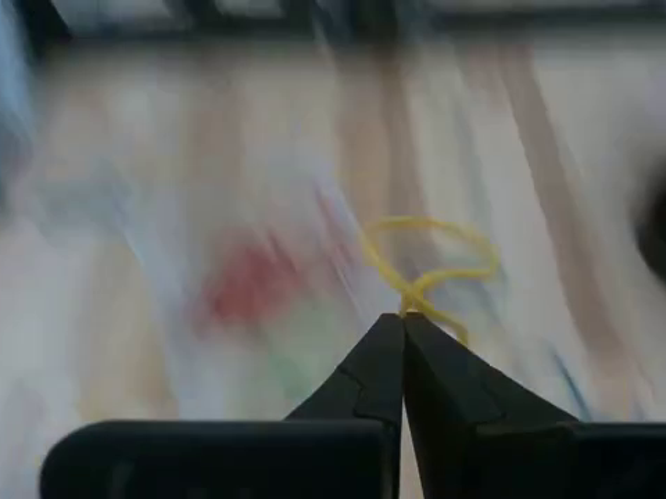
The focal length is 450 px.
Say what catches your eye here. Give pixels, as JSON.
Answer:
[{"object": "thin yellow band", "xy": [433, 270]}]

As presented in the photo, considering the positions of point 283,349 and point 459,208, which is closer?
point 283,349

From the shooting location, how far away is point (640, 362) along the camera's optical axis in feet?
0.968

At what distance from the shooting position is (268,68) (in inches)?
19.44

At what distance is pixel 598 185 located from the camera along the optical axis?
0.377 m

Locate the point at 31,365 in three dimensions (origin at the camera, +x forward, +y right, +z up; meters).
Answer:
(0.332, -0.216, -0.083)

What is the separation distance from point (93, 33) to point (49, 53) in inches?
2.11

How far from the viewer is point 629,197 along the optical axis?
14.46 inches

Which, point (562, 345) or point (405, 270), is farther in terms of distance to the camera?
point (405, 270)

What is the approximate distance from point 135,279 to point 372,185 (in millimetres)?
209

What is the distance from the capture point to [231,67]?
1.639ft

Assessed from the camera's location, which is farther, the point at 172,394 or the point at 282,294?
the point at 282,294

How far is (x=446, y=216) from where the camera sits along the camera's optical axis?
0.372 metres

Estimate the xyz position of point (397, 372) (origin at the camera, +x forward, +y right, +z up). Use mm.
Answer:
(74, 11, -20)

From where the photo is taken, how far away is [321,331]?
1.072 feet

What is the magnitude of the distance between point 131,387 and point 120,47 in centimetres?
40.1

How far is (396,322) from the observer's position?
0.327ft

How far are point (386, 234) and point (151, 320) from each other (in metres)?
0.192
